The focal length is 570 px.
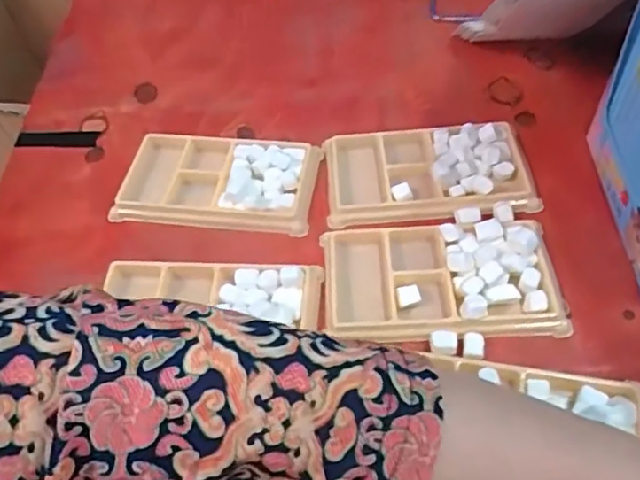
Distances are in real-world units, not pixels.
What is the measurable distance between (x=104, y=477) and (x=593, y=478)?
12.4cm

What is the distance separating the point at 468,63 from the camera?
47.5cm

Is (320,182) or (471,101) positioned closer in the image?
(320,182)

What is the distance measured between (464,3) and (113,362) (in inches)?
20.46

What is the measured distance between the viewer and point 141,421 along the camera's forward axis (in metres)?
0.142

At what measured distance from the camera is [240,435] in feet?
0.466

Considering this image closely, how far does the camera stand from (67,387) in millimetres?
137

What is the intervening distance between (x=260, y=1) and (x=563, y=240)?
361mm

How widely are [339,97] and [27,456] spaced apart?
37.6cm

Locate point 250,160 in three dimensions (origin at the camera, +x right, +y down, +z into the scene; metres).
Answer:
(-0.050, -0.057, 0.407)

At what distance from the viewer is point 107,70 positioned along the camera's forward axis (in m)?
0.495

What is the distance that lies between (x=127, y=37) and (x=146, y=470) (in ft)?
1.510

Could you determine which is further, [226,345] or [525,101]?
[525,101]

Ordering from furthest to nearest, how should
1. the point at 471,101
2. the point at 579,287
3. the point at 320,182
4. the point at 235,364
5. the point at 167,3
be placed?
the point at 167,3, the point at 471,101, the point at 320,182, the point at 579,287, the point at 235,364

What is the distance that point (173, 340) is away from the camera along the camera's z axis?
0.487 feet

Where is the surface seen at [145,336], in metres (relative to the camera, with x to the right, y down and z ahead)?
(-0.045, 0.025, 0.148)

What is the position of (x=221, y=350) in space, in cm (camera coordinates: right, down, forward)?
(-2.6, 2.9, 14.8)

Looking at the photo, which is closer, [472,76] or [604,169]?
[604,169]

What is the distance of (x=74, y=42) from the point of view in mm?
556

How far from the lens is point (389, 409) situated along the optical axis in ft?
0.475

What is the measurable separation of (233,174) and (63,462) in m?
0.278

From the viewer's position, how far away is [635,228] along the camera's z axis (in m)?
0.335

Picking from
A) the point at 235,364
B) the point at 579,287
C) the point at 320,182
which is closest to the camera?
the point at 235,364
